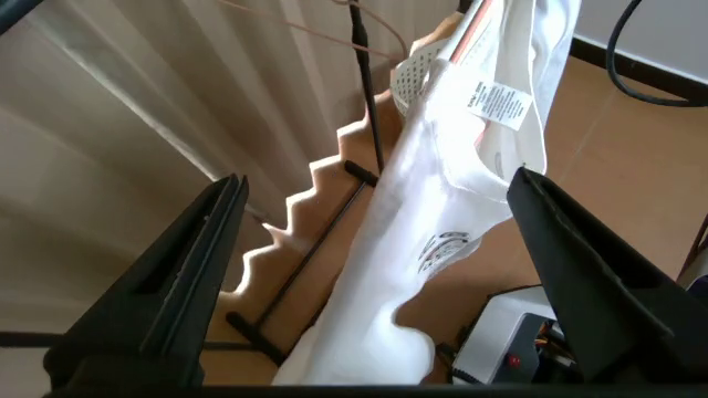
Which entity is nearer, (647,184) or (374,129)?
(374,129)

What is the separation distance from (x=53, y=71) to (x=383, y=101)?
128.7cm

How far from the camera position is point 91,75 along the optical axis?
0.625 meters

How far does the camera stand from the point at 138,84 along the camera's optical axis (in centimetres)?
68.8

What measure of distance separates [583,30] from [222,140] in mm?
1537

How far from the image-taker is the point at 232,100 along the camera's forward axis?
3.080ft

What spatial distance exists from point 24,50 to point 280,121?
0.699m

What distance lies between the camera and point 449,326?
1.261 meters

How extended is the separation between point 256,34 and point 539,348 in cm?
115.5

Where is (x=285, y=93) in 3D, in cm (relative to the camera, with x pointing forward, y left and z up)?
(113.3, 20.7, 32.5)

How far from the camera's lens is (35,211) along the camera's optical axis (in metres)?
0.669

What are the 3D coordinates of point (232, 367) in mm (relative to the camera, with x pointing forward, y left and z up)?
(1329, 441, -631)

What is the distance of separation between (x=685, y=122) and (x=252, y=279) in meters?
1.815

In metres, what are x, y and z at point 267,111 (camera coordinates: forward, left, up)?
(1.075, 0.252, 0.256)

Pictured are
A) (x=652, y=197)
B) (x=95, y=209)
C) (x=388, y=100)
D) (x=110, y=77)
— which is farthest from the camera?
(x=388, y=100)

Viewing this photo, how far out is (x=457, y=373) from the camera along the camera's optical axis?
38.25 inches

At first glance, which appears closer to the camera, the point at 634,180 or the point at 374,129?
the point at 374,129

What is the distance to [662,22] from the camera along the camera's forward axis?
132.7 cm

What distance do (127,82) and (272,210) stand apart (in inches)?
30.59

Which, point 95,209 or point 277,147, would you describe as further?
point 277,147

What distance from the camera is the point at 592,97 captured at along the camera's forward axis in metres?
1.524

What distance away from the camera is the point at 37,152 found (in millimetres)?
631

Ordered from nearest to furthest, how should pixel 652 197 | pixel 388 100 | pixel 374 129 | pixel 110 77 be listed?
pixel 110 77 < pixel 374 129 < pixel 652 197 < pixel 388 100
